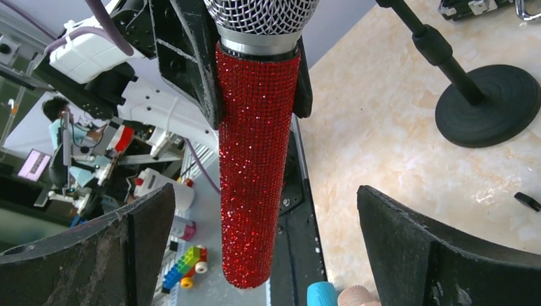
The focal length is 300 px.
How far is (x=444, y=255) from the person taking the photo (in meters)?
0.075

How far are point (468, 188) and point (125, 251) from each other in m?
0.366

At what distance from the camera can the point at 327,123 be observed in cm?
60.3

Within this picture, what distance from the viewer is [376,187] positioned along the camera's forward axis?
1.448ft

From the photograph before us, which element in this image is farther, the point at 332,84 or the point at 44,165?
the point at 44,165

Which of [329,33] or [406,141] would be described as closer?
[406,141]

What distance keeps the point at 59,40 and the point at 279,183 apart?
395 millimetres

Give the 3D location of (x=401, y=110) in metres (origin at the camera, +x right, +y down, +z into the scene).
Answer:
(0.204, -0.067, 0.467)

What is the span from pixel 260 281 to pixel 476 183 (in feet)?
0.896

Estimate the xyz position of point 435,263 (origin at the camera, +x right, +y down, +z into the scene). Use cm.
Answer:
(4.3, 2.9, 7.8)

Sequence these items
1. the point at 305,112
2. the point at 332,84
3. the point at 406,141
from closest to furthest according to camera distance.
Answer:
the point at 305,112 → the point at 406,141 → the point at 332,84

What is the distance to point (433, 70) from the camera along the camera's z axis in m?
0.452

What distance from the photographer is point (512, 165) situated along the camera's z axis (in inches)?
12.42

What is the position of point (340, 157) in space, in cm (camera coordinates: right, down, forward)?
(12.3, 0.8, 53.1)

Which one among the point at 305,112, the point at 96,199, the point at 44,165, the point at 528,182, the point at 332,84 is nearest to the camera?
the point at 305,112

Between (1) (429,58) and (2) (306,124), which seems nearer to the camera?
(1) (429,58)

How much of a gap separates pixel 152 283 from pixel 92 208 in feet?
10.707

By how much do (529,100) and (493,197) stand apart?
0.370 feet

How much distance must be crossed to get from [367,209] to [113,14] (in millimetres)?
302

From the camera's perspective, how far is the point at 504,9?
399 millimetres

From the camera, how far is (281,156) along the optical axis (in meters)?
0.164

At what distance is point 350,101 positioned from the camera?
1.884ft

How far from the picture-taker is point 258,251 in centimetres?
20.3
